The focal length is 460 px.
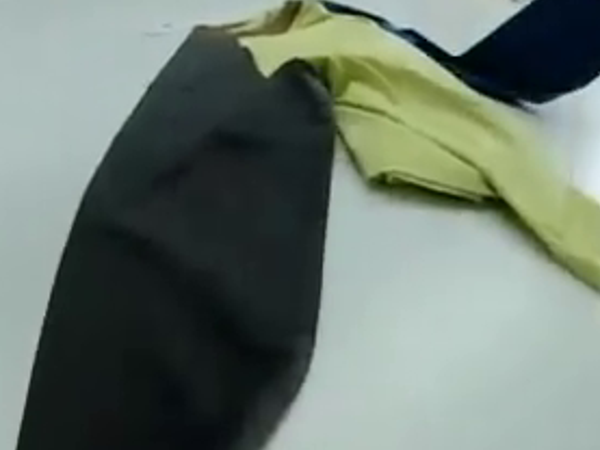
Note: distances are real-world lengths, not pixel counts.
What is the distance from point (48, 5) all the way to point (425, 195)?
651 mm

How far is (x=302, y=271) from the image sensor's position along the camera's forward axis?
184 millimetres

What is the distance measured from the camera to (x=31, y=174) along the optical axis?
224 millimetres

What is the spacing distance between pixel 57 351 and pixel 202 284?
0.059 meters

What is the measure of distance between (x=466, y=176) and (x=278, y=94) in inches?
4.99

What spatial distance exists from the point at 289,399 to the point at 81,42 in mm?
427

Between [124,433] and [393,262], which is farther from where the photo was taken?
[393,262]

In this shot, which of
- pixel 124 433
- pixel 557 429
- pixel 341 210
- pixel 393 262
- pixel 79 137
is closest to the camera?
pixel 124 433

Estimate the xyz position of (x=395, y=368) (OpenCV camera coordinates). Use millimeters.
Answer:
(36, 50, 158)

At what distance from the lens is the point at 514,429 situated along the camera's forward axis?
0.476ft

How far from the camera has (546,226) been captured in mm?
232

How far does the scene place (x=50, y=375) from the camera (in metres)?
0.132

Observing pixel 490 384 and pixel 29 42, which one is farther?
pixel 29 42

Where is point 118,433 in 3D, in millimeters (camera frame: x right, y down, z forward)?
(-53, 62, 119)

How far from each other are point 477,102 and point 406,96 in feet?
0.175

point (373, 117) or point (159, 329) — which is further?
point (373, 117)

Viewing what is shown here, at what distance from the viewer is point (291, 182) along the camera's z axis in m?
0.227

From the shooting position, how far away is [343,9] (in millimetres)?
474

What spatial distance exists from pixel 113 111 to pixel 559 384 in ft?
0.978

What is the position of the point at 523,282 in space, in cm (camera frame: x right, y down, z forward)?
(11.1, 2.2, 20.7)

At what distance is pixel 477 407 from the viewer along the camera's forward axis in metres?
0.150

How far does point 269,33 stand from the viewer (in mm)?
433

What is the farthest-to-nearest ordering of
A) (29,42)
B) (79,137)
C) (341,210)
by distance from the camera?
(29,42) > (79,137) > (341,210)
